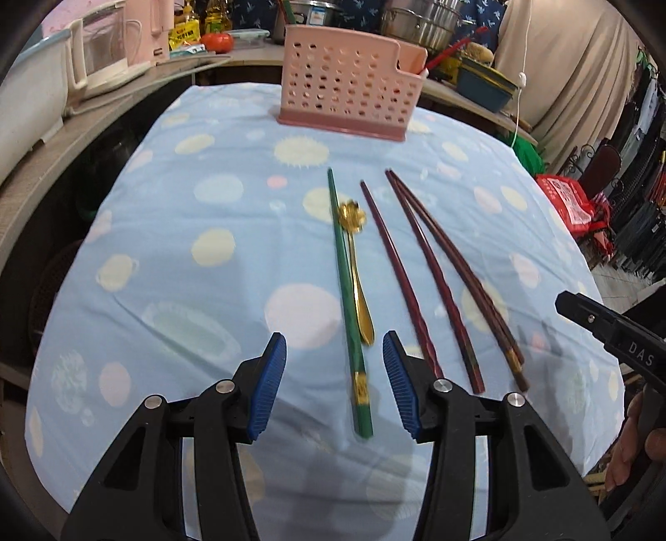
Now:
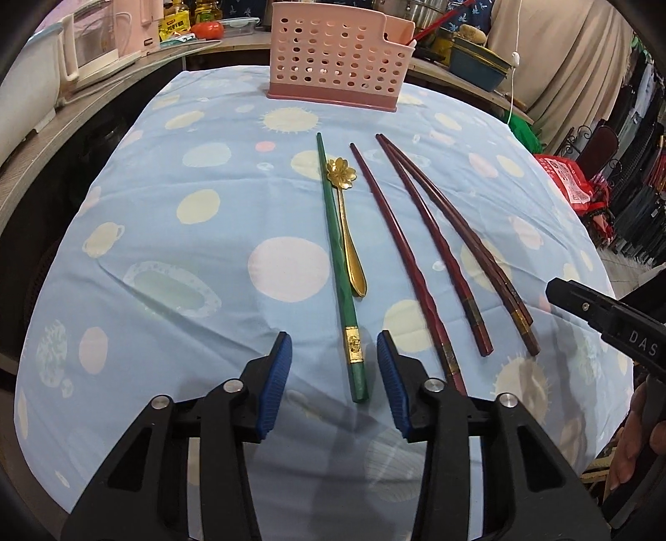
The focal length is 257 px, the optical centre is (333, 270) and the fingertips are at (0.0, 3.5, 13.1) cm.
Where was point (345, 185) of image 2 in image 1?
[356, 229]
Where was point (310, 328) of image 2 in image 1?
[321, 373]
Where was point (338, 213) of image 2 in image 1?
[348, 259]
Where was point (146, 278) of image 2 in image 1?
[166, 319]
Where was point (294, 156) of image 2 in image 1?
[306, 195]
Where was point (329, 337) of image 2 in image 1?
[339, 381]
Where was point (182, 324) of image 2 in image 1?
[203, 367]
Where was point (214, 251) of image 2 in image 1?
[230, 296]
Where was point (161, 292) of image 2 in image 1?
[182, 335]
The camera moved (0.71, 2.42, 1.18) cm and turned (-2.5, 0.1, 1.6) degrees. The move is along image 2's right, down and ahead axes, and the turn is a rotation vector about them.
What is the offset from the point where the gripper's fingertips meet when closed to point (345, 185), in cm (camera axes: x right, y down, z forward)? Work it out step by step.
Same point in image 1: (356, 229)
Lens distortion: too large to triangulate
Estimated depth ≈ 19.5 cm
Right of the camera ≈ 1.0 cm
Down from the camera ≈ -6.7 cm
Offset = (right, down, depth) - fingertips = (1.0, -6.7, 19.5) - (0.0, 3.5, 13.1) = (1.0, -10.2, 6.4) cm
Would the fingertips close on that exact spot? no
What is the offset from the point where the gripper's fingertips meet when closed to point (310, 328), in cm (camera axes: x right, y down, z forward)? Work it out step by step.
Same point in image 1: (321, 373)
Lens distortion: too large to triangulate
Estimated depth ≈ 13.3 cm
Right of the camera = (x - centre x) * depth / focal length = (310 - 333) * 13.3 / 257 = -1.2 cm
Down from the camera = (y - centre y) * depth / focal length = (328 - 270) * 13.3 / 257 = 3.0 cm
Offset = (right, down, depth) - fingertips = (-1.2, 3.0, 13.3) - (0.0, 3.5, 13.1) = (-1.2, -0.5, 0.2) cm
Would the fingertips close on that exact spot? yes
